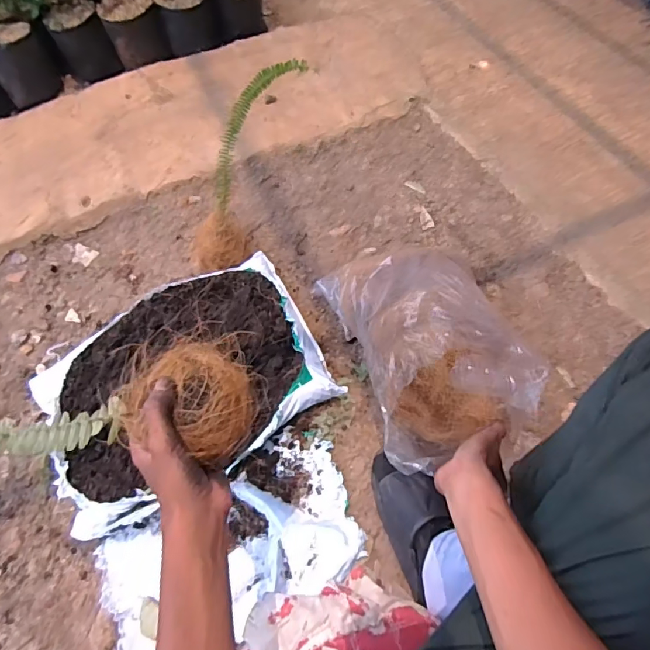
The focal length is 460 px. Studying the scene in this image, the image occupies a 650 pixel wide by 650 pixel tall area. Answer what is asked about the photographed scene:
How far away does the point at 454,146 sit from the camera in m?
1.120

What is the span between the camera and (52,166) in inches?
42.60

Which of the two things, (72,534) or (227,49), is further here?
(227,49)

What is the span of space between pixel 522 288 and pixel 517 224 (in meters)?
0.172

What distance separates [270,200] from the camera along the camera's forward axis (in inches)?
41.83

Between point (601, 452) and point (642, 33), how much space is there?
136.3 centimetres

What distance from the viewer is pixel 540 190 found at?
1.035 meters

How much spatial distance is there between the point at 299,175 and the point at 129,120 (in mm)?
477

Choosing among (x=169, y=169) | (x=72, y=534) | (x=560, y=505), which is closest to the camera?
(x=560, y=505)

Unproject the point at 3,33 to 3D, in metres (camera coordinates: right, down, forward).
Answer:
(-0.808, -0.734, 1.114)

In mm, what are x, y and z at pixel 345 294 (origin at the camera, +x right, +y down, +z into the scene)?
(37, -58, 852)

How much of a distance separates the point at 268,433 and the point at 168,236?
53.7 centimetres

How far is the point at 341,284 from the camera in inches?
33.96

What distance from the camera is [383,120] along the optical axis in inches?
45.73

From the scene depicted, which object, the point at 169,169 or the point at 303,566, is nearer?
the point at 303,566

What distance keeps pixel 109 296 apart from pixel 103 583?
1.751ft

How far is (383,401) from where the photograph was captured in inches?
27.27

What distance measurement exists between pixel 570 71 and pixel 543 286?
69.1cm

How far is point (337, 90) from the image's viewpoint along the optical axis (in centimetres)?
118.5

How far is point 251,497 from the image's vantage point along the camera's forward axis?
2.495ft

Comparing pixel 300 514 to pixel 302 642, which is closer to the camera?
pixel 302 642

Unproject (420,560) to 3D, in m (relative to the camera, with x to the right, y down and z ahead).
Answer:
(0.127, 0.312, 0.640)

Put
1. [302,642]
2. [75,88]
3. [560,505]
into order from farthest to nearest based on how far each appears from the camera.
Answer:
[75,88] > [302,642] > [560,505]
